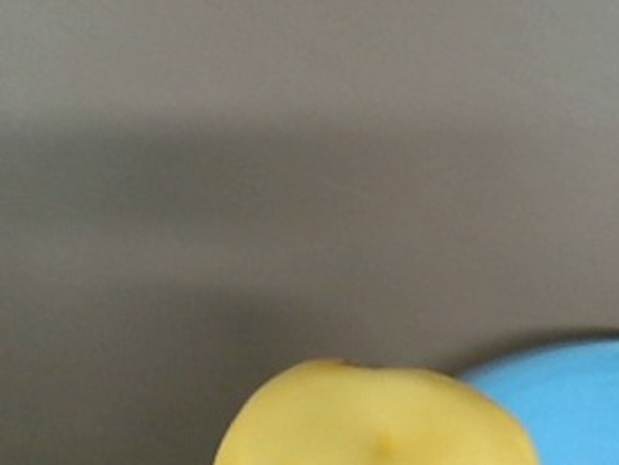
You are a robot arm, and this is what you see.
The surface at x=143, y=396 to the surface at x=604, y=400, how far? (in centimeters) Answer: About 15.5 cm.
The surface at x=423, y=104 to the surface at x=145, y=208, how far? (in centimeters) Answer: About 9.6 cm.
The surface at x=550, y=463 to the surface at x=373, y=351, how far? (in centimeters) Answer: About 6.8 cm.
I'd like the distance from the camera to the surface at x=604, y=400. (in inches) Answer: About 10.4 in.
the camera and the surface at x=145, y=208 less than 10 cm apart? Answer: No.
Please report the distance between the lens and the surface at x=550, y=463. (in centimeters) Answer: About 27.2 cm.
